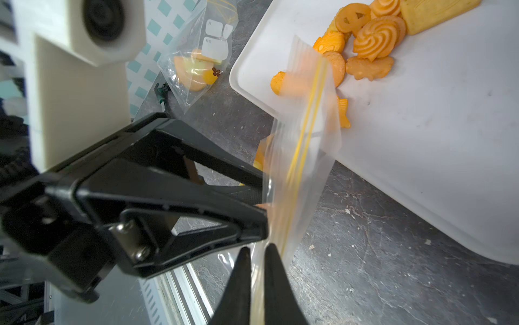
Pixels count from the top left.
### I'm trying to aim at the ziploc bag @ <195, 60> — tell me the sideways and up/down shift. Use centimetres. Answer in JSON. Use signs: + is right and up.
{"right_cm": -10.3, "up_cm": 8.7}

### Is the white tray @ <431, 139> located on the left relative to the gripper in this image? Answer in JSON.
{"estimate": false}

### How far away along the pointing direction is the white tray from the gripper fingertips? Use centimetres. Answer in JSON.
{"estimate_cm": 9.8}

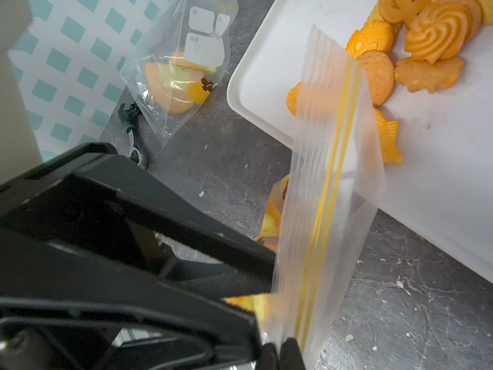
### I'm trying to aim at the ziploc bag @ <172, 70> — tell me the sideways and up/down shift. Use centimetres. Answer in JSON. Count right and up as positive.
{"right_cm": -12.1, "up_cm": 8.9}

### How far away along the pointing direction is the ziploc bag @ <172, 70> from the gripper fingertips? Use centimetres. Answer in JSON.
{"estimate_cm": 27.9}

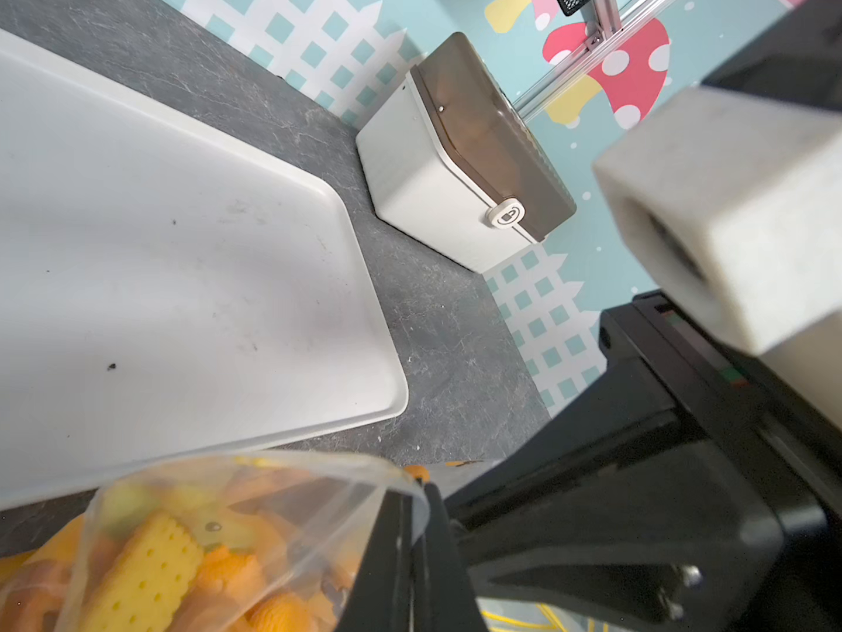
### I'm trying to aim at the ziploc bag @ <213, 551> — tell me the sideways and up/down shift. Use centimetres. Answer in JSON. Count right and up as positive.
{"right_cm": -7.0, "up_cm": -5.6}

### How far away along the pointing direction is the ziploc bag from the gripper fingertips? Use centimetres. Answer in JSON.
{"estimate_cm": 2.3}

